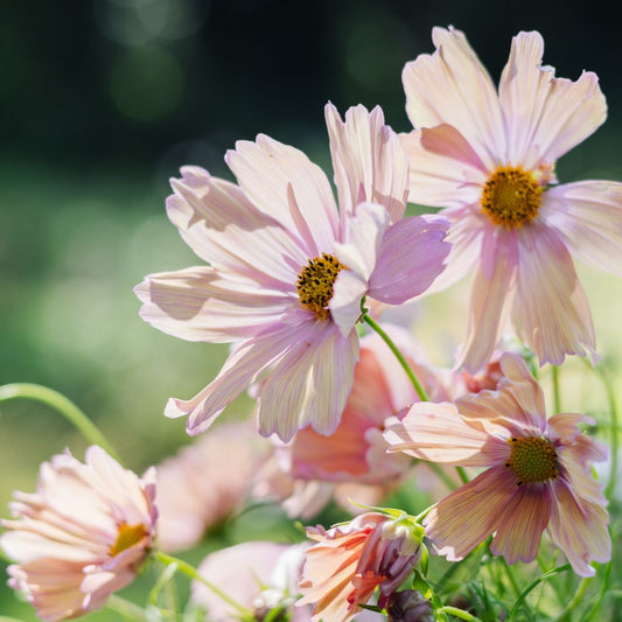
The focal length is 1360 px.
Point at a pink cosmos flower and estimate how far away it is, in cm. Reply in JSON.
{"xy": [292, 270], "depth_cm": 30.3}
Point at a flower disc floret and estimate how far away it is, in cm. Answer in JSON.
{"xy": [319, 284], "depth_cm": 29.8}
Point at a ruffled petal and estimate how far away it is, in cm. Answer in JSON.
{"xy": [208, 305], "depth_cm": 29.5}
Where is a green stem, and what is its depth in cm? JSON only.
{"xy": [202, 580], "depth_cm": 29.3}
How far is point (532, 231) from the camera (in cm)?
30.4
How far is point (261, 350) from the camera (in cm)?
28.7
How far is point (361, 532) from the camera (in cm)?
25.9
